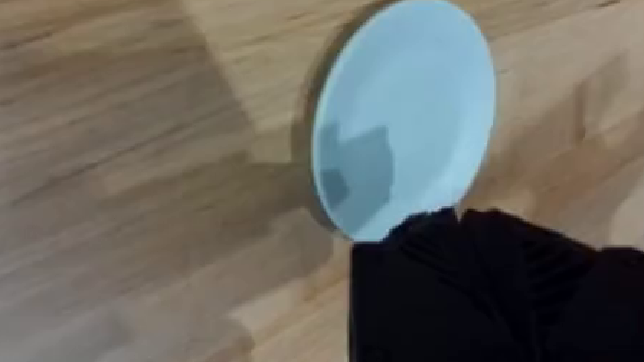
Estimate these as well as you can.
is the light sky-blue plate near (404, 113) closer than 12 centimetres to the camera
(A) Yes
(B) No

B

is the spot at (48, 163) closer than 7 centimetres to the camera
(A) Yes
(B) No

B

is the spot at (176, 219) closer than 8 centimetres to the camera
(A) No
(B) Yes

A

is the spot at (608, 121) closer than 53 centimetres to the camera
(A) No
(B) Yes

B

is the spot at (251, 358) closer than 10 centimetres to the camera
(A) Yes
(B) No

B

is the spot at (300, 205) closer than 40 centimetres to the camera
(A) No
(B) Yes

B

